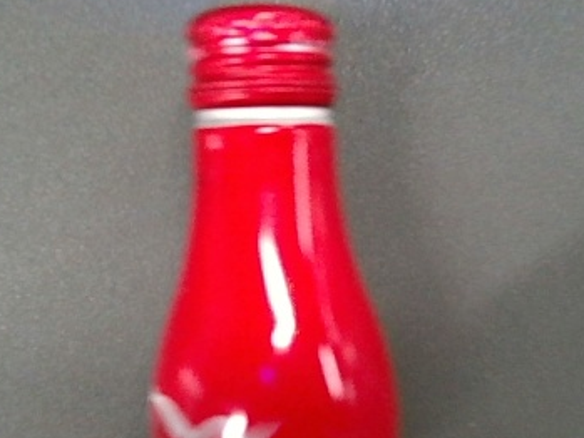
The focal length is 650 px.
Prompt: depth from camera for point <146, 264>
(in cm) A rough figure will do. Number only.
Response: 16

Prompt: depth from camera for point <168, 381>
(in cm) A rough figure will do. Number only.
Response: 13

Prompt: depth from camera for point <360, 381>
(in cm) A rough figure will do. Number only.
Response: 12

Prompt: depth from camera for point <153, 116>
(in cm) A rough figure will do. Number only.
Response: 15

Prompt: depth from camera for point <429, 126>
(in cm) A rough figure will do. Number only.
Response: 15

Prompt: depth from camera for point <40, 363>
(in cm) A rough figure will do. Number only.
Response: 16

